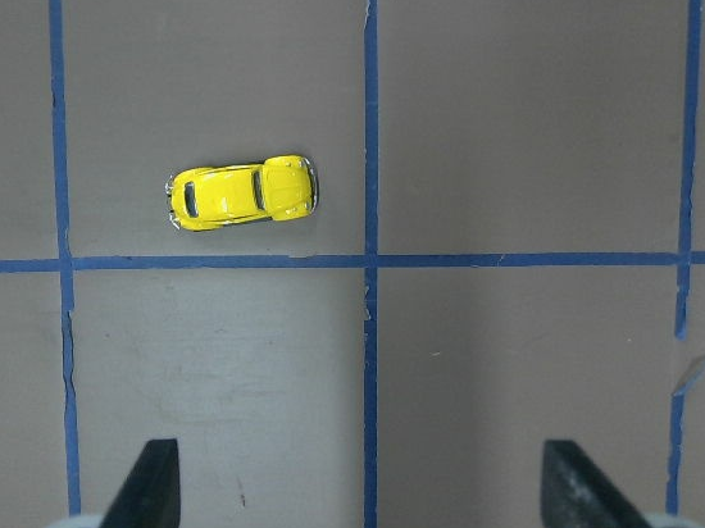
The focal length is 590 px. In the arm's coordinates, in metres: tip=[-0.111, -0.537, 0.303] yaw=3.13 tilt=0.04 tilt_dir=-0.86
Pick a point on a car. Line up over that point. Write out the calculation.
Car: at (273, 190)
Spot straight below the gripper: (337, 285)
Error right in the picture ≈ -0.046 m
Error up in the picture ≈ 0.074 m
Picture right, in the arm's axes = (cos(yaw), sin(yaw)) = (cos(3.13), sin(3.13)) = (-1.000, 0.012)
Picture up, in the arm's axes = (-sin(yaw), cos(yaw)) = (-0.012, -1.000)
Move = error right × picture right + error up × picture up = -0.046 × (-1.000, 0.012) + 0.074 × (-0.012, -1.000) = (0.045, -0.075) m
Target = tip + move = (-0.111, -0.537) + (0.045, -0.075) = (-0.066, -0.612) m
Length of the move = √(0.045² + (-0.075)²) = 0.087 m
Lined up before moving (within 0.02 m)? 0.087 ≥ 0.02, so no
